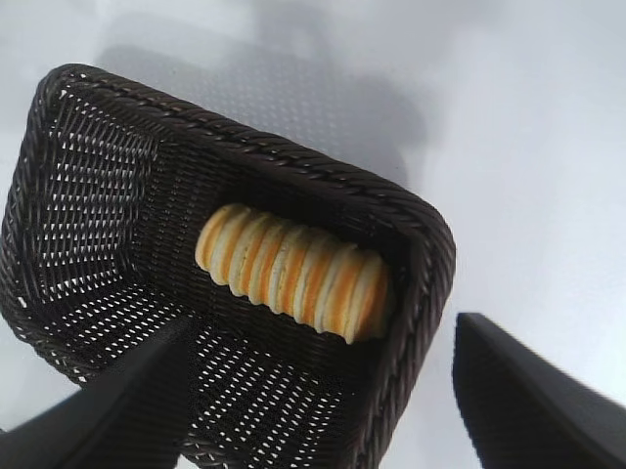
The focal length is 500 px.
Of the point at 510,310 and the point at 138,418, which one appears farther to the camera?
the point at 510,310

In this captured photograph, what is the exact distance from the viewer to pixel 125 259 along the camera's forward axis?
391 millimetres

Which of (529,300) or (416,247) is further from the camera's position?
(529,300)

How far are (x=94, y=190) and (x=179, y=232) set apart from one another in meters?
0.065

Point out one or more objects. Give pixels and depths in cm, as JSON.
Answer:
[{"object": "bread", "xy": [291, 271], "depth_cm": 29.9}, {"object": "basket", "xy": [87, 195], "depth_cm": 35.2}]

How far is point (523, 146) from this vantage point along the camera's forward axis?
0.996 ft

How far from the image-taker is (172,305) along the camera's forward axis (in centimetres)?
37.5

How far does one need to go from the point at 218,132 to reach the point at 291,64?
0.394 feet

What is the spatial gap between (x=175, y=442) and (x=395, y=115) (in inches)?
10.37

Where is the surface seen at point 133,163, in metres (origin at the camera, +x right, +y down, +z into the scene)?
(-0.135, -0.044, 0.372)

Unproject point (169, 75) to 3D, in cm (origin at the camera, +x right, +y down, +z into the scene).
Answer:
(-11.1, -11.3, 38.3)

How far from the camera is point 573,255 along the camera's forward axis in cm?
29.4

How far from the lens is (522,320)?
0.301 meters

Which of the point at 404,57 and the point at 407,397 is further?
the point at 404,57

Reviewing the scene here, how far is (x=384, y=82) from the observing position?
331mm

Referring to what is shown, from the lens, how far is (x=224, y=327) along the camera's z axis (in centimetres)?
36.3

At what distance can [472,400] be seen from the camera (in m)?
0.109

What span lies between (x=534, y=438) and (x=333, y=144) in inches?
10.76
